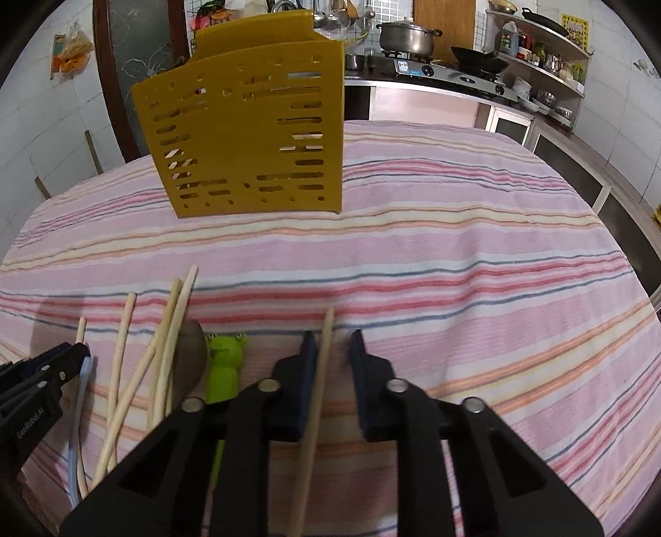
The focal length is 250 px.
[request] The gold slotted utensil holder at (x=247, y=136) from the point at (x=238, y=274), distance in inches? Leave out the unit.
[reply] 3.7
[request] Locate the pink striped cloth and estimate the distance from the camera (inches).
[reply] (x=413, y=247), 6.5 in
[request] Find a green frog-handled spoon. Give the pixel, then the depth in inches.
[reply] (x=225, y=364), 4.2 in
